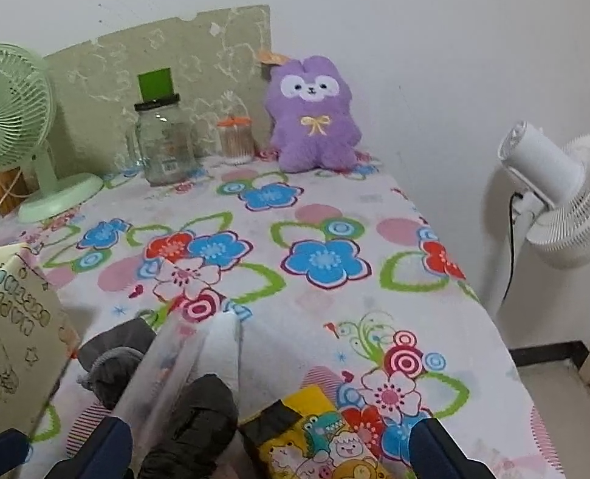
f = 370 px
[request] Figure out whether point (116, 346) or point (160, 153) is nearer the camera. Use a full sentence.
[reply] Comparing point (160, 153) with point (116, 346), the nearer to the camera is point (116, 346).
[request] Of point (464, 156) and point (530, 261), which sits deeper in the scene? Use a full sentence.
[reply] Between point (464, 156) and point (530, 261), the object deeper in the scene is point (530, 261).
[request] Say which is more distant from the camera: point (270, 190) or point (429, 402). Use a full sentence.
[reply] Given point (270, 190) and point (429, 402), the farther one from the lens is point (270, 190).
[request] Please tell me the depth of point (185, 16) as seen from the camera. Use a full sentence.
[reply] In this image, the depth of point (185, 16) is roughly 56.8 centimeters.
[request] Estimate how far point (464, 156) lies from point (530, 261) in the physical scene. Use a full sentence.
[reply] In the real scene, point (530, 261) and point (464, 156) are separated by 38.3 centimeters, point to point.
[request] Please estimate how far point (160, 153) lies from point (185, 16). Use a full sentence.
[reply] From point (160, 153) to point (185, 16) it is 27.6 centimeters.
